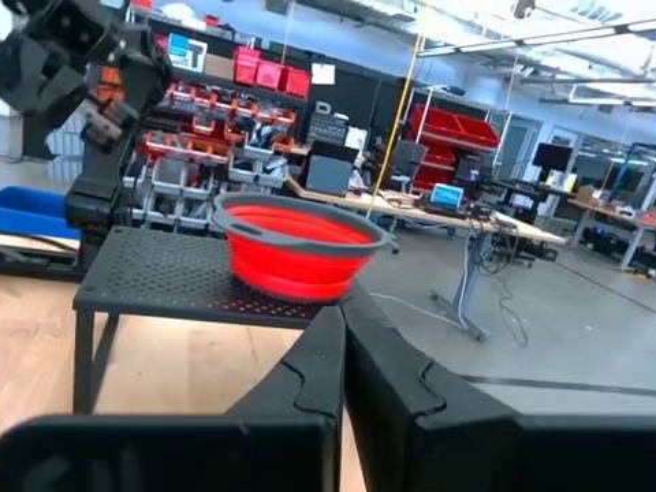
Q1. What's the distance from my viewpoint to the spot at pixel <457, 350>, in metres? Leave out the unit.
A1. 2.87

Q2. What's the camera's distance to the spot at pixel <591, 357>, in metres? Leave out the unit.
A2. 3.29

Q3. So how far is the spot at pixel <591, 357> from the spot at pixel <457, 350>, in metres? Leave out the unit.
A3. 1.16

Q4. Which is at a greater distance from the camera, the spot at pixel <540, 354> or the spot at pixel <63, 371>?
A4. spot at pixel <540, 354>

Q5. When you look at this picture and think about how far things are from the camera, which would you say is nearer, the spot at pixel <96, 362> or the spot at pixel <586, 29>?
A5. spot at pixel <96, 362>

